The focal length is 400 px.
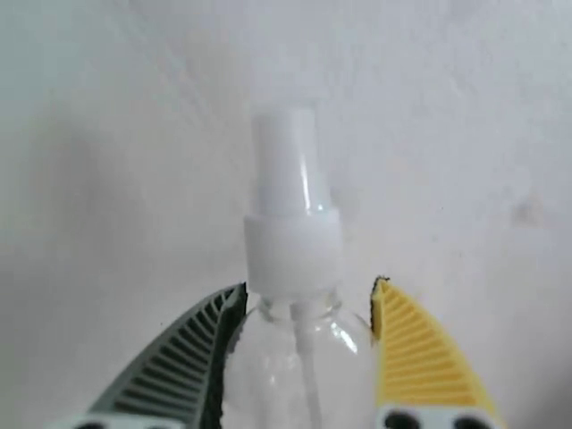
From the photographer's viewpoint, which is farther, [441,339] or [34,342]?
[34,342]

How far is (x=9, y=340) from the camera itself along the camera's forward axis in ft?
0.517

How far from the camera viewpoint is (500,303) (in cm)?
19.2

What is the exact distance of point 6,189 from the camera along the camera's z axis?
0.167 meters

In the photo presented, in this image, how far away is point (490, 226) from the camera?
201 mm

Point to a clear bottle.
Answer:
(294, 366)

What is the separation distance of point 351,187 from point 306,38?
8.0 cm

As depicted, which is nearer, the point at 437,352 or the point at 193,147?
the point at 437,352

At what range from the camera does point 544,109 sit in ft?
0.729

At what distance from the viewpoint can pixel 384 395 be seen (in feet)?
0.272

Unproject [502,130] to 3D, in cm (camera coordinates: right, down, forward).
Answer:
(11.4, -4.5, 21.5)

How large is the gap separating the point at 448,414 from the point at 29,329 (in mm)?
157

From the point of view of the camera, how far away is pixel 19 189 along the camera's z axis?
16.8cm

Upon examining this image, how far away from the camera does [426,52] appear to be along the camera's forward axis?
0.217 metres

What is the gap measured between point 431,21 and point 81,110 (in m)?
0.184

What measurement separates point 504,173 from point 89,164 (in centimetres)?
20.1

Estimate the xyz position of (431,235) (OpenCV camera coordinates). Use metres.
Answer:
(0.068, 0.009, 0.192)

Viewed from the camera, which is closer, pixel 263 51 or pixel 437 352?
pixel 437 352
